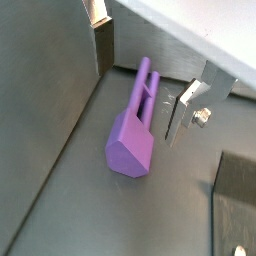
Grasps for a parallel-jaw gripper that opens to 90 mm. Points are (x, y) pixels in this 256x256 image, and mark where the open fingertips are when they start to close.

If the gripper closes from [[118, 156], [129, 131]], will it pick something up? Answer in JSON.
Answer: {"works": false, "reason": "too_narrow"}

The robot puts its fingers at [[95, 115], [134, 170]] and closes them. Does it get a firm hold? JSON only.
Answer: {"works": false, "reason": "slips"}

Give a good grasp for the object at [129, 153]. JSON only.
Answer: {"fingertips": [[116, 179], [139, 117]]}

